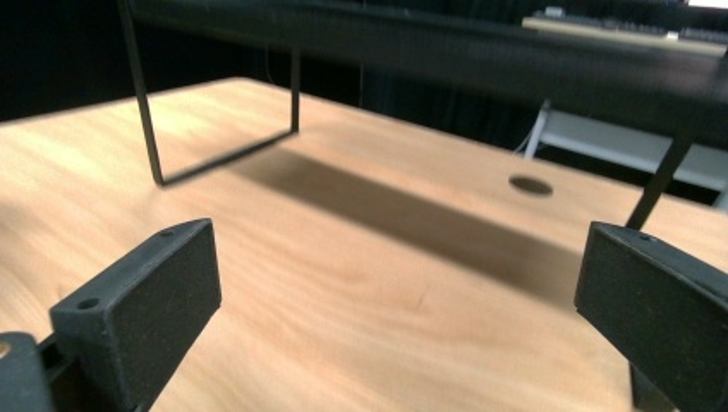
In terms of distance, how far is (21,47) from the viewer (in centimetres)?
76.5

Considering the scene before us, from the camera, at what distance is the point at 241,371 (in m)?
0.144

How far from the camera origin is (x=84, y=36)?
84.3 cm

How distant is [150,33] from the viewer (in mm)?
882

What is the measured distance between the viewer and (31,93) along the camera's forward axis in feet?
2.640

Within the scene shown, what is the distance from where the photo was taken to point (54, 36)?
0.799m

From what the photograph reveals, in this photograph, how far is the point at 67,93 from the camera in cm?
85.8
